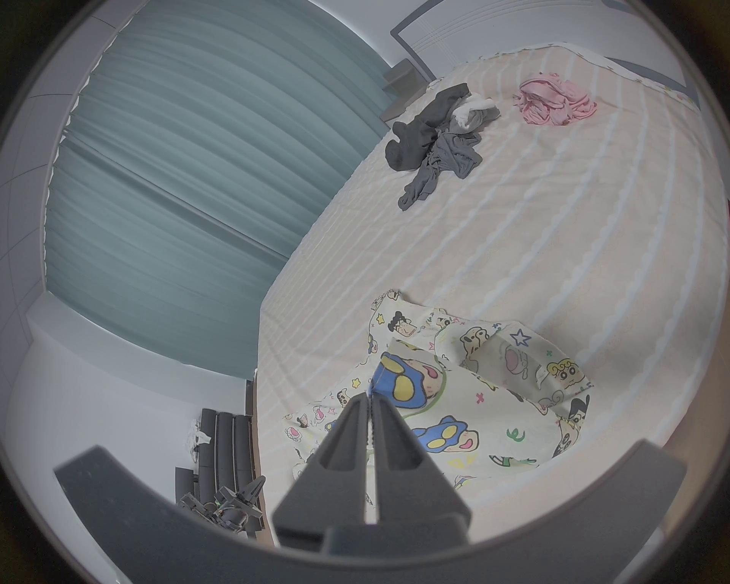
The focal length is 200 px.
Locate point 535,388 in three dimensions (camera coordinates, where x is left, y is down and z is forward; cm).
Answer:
(-21.1, 11.9, 18.0)

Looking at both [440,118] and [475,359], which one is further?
[440,118]

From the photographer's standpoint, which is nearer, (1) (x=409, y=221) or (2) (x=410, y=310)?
(2) (x=410, y=310)

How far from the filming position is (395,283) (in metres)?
0.445

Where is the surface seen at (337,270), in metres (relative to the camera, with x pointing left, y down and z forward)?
(0.096, -0.073, 0.678)

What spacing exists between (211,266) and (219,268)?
0.228 feet

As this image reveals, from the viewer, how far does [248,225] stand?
4.098 ft

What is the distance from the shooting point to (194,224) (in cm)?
107.5

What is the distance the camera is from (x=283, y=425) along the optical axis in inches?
19.14

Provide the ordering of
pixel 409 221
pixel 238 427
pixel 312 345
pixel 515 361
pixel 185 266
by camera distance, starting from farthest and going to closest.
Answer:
pixel 238 427 > pixel 185 266 > pixel 312 345 > pixel 409 221 > pixel 515 361

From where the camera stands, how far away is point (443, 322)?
1.012 feet

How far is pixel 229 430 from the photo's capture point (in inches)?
57.51

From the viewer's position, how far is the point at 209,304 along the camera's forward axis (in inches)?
57.02

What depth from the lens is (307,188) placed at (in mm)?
1267

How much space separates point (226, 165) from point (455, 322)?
5.008 ft

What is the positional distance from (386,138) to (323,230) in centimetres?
63.4

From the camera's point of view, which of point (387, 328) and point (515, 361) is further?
point (387, 328)

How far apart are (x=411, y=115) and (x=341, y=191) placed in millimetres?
560

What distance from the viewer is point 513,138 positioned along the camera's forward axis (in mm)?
328

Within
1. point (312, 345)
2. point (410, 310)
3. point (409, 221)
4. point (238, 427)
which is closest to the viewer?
point (410, 310)

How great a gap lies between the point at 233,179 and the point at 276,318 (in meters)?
0.983

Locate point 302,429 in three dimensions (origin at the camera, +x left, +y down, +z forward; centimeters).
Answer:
(16.5, 36.3, 44.2)

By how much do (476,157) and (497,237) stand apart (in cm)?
24.3
